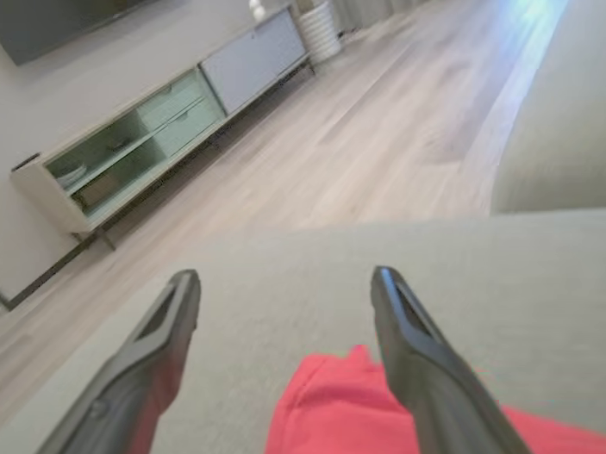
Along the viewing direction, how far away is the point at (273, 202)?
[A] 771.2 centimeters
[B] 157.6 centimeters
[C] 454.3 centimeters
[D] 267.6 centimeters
[B]

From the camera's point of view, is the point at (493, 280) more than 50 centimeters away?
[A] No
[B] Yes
[A]

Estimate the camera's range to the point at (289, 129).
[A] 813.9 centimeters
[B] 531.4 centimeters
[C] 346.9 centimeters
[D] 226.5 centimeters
[D]

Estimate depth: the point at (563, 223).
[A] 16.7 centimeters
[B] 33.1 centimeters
[B]

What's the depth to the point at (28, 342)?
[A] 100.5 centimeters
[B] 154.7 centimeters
[B]

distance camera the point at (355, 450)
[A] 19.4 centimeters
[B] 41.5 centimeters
[A]

